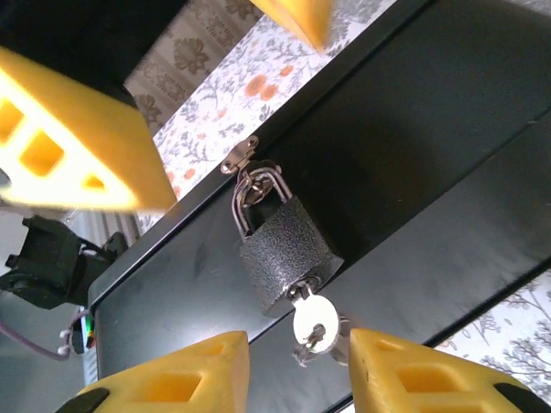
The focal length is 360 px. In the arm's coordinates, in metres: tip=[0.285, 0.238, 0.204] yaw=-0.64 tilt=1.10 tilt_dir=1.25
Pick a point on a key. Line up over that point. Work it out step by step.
Key: at (316, 317)
Going straight down, the gripper lands at: (325, 354)
Gap right in the picture ≈ -0.001 m
Gap up in the picture ≈ 0.011 m
Picture right, in the arm's axes = (cos(yaw), sin(yaw)) = (cos(-0.64), sin(-0.64)) = (0.802, -0.597)
Picture up, in the arm's axes = (-sin(yaw), cos(yaw)) = (0.597, 0.802)
Move = gap right × picture right + gap up × picture up = -0.001 × (0.802, -0.597) + 0.011 × (0.597, 0.802) = (0.006, 0.009) m
New position = tip + move = (0.285, 0.238) + (0.006, 0.009) = (0.291, 0.247) m
Length of the move = √(0.006² + 0.009²) = 0.011 m
Lined up already (within 0.02 m)? 0.011 < 0.02, so yes
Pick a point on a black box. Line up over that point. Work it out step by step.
Black box: at (438, 129)
Going straight down, the gripper lands at: (325, 354)
Gap right in the picture ≈ 0.048 m
Gap up in the picture ≈ 0.068 m
Picture right, in the arm's axes = (cos(yaw), sin(yaw)) = (cos(-0.64), sin(-0.64)) = (0.802, -0.597)
Picture up, in the arm's axes = (-sin(yaw), cos(yaw)) = (0.597, 0.802)
Move = gap right × picture right + gap up × picture up = 0.048 × (0.802, -0.597) + 0.068 × (0.597, 0.802) = (0.079, 0.026) m
New position = tip + move = (0.285, 0.238) + (0.079, 0.026) = (0.364, 0.264) m
Length of the move = √(0.079² + 0.026²) = 0.083 m
Lined up already (within 0.02 m)? 0.083 ≥ 0.02, so no
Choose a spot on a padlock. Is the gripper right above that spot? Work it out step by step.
Padlock: at (285, 261)
Going straight down, the gripper lands at: (325, 354)
Gap right in the picture ≈ -0.006 m
Gap up in the picture ≈ 0.027 m
Picture right, in the arm's axes = (cos(yaw), sin(yaw)) = (cos(-0.64), sin(-0.64)) = (0.802, -0.597)
Picture up, in the arm's axes = (-sin(yaw), cos(yaw)) = (0.597, 0.802)
Move = gap right × picture right + gap up × picture up = -0.006 × (0.802, -0.597) + 0.027 × (0.597, 0.802) = (0.011, 0.025) m
New position = tip + move = (0.285, 0.238) + (0.011, 0.025) = (0.296, 0.263) m
Length of the move = √(0.011² + 0.025²) = 0.027 m
Lined up (within 0.02 m)? 0.027 ≥ 0.02, so no
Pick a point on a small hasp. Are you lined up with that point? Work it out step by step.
Small hasp: at (240, 157)
Going straight down, the gripper lands at: (325, 354)
Gap right in the picture ≈ -0.031 m
Gap up in the picture ≈ 0.085 m
Picture right, in the arm's axes = (cos(yaw), sin(yaw)) = (cos(-0.64), sin(-0.64)) = (0.802, -0.597)
Picture up, in the arm's axes = (-sin(yaw), cos(yaw)) = (0.597, 0.802)
Move = gap right × picture right + gap up × picture up = -0.031 × (0.802, -0.597) + 0.085 × (0.597, 0.802) = (0.026, 0.087) m
New position = tip + move = (0.285, 0.238) + (0.026, 0.087) = (0.311, 0.325) m
Length of the move = √(0.026² + 0.087²) = 0.091 m
Lined up (within 0.02 m)? 0.091 ≥ 0.02, so no
